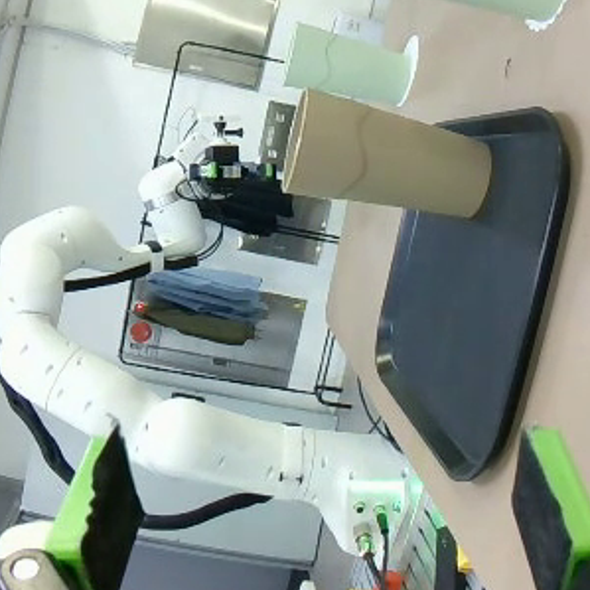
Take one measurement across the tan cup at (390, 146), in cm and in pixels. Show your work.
Actual span ≈ 7.1 cm
Endpoints: (383, 204), (395, 114)
Span in the image = sqrt((395 - 383)^2 + (204 - 114)^2) = 91 px
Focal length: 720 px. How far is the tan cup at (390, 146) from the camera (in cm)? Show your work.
Distance from the camera = focal length * actual span / span in the image = 720 * 7.1 / 91 = 56.2 cm
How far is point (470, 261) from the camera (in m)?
0.565
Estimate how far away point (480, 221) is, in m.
0.559
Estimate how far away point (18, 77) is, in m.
4.086
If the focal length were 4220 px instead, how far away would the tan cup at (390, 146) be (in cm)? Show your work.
Distance from the camera = focal length * actual span / span in the image = 4220 * 7.1 / 91 = 329.3 cm
